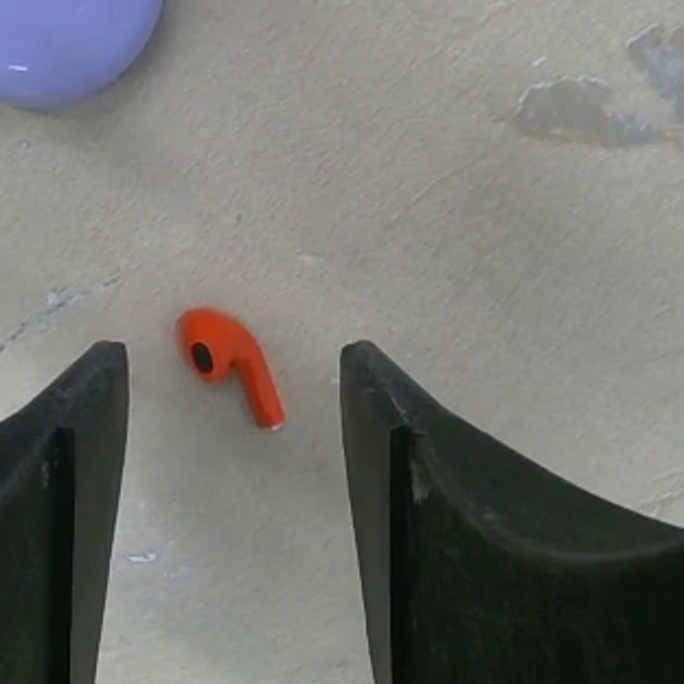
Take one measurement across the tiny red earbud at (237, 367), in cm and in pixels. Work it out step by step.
Actual size ~ 3.1 cm
Edge pixels: (184, 313), (284, 414)
Size in pixels = sqrt((284 - 184)**2 + (414 - 313)**2) = 142 px
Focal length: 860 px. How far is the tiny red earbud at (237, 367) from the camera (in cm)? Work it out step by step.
Distance from the camera = focal length * actual size / size in pixels = 860 * 3.1 / 142 = 18.8 cm
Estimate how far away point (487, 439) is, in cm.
9.9
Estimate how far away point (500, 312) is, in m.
0.189
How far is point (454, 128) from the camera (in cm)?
18.1
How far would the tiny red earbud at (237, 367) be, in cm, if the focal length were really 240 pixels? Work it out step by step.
Distance from the camera = focal length * actual size / size in pixels = 240 * 3.1 / 142 = 5.2 cm
